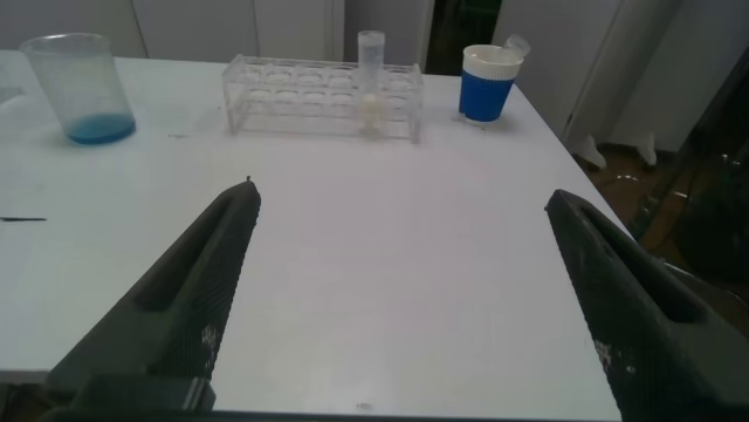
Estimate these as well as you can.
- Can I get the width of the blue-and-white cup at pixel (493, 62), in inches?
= 2.6
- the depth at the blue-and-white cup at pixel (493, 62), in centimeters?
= 51.4
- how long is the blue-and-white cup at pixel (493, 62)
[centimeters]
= 10.1
